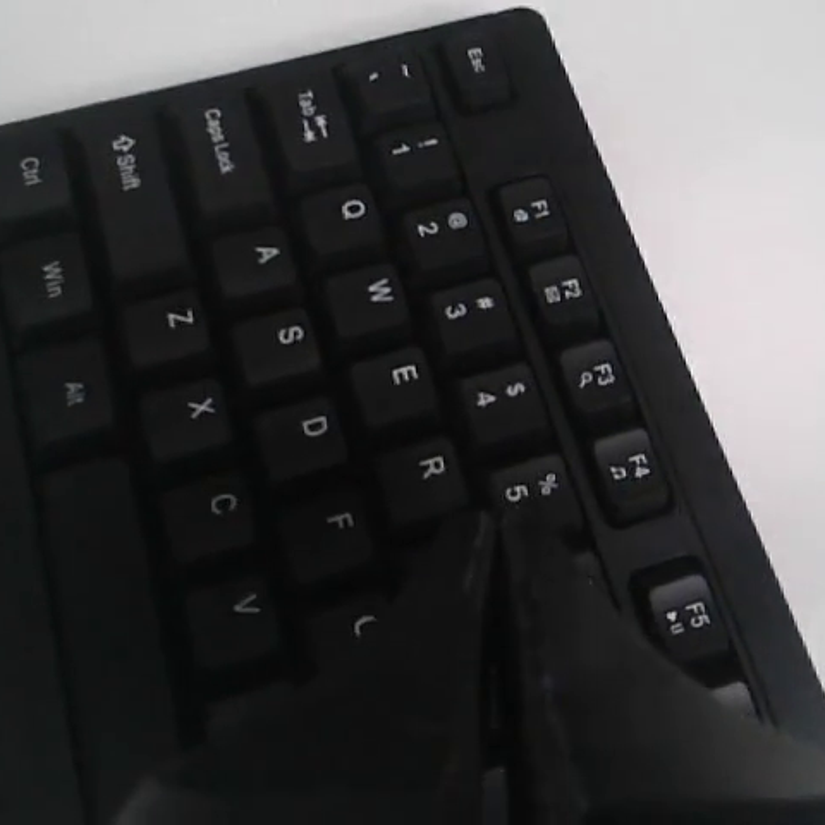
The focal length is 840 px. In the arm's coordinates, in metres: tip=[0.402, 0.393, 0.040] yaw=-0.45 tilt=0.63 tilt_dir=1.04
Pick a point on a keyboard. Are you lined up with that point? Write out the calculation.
Keyboard: pixel (277, 317)
Where the gripper would land if lowered straight down: (479, 616)
Gap right in the image ≈ -0.041 m
Gap up in the image ≈ 0.055 m
Image right, in the arm's axes = (cos(yaw), sin(yaw)) = (cos(-0.45), sin(-0.45)) = (0.900, -0.435)
Image up, in the arm's axes = (-sin(yaw), cos(yaw)) = (0.435, 0.900)
Move = gap right × image right + gap up × image up = -0.041 × (0.900, -0.435) + 0.055 × (0.435, 0.900) = (-0.013, 0.067) m
Target = tip + move = (0.402, 0.393) + (-0.013, 0.067) = (0.389, 0.460) m
Distance to move = √((-0.013)² + 0.067²) = 0.068 m
Lined up (within 0.02 m)? 0.068 ≥ 0.02, so no
